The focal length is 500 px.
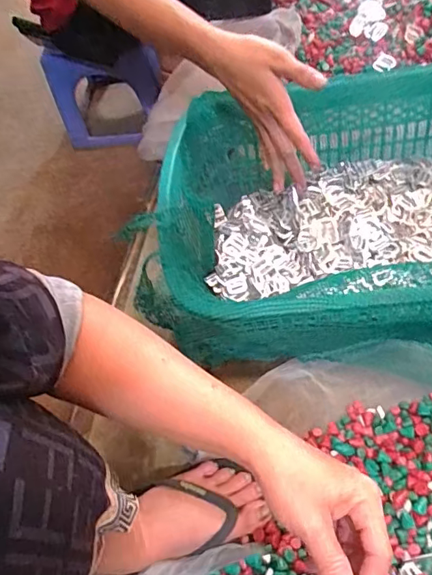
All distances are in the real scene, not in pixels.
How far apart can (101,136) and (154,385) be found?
0.973 metres

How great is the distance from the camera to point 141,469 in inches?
23.49

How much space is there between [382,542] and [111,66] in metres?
0.964

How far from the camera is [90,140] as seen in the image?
1206mm

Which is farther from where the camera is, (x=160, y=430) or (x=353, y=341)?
(x=353, y=341)

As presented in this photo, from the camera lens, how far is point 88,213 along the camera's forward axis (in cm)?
109.4

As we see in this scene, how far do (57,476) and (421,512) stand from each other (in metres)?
0.381

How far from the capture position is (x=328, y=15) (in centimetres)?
101.6

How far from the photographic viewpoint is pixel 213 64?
53.2 centimetres

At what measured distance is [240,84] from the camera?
0.535 m

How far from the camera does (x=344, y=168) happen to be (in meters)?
0.729

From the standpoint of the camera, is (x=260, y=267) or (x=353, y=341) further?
(x=260, y=267)

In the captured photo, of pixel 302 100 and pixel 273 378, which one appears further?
pixel 302 100

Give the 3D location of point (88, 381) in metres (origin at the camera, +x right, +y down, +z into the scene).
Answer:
(-0.092, 0.070, 0.361)

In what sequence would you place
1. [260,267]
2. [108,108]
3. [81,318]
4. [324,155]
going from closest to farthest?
1. [81,318]
2. [260,267]
3. [324,155]
4. [108,108]

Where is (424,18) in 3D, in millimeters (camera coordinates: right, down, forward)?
(399, -509, 976)

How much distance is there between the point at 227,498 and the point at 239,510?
18mm

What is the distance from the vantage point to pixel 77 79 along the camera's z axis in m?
1.100

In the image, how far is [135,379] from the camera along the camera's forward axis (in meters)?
0.360

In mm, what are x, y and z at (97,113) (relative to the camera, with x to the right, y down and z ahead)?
(-292, -427, 1286)

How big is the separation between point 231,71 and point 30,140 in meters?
0.876

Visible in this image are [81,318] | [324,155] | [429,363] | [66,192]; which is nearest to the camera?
[81,318]

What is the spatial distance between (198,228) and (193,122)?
166 mm
